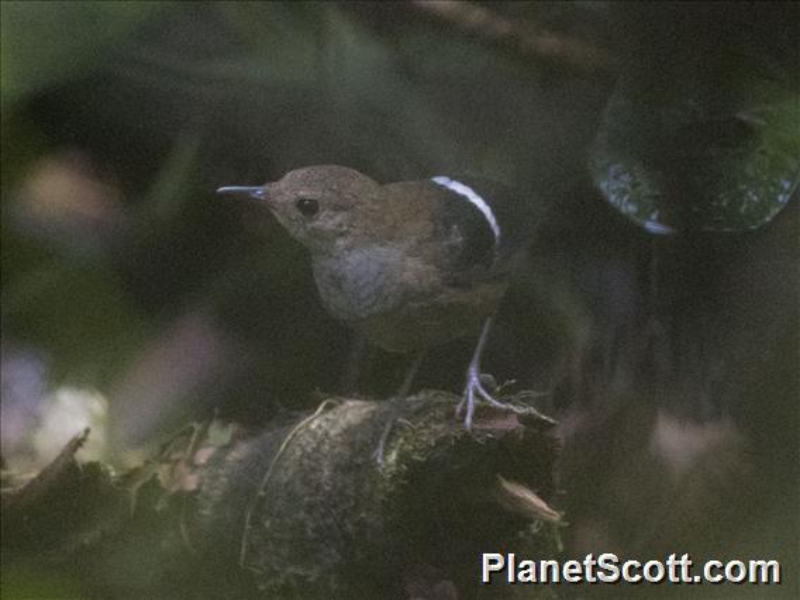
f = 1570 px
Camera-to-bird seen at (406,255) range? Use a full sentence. The bird seen at (406,255) appears at a camera distance of 15.1in.
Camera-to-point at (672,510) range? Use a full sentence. The point at (672,510) appears at a camera distance of 15.3in.
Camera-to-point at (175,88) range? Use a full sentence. The point at (175,88) appears at a camera distance of 16.0in.
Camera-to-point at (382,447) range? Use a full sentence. The point at (382,447) appears at a camera distance of 15.1in.
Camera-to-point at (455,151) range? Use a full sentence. The point at (455,151) appears at a camera distance of 15.5in.
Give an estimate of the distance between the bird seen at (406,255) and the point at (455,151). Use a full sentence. Going straight from the bird seen at (406,255) to the point at (455,151) covers 1.2in.
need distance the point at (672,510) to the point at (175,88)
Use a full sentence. A string stretched from the point at (672,510) to the point at (175,88) would measure 6.5in.
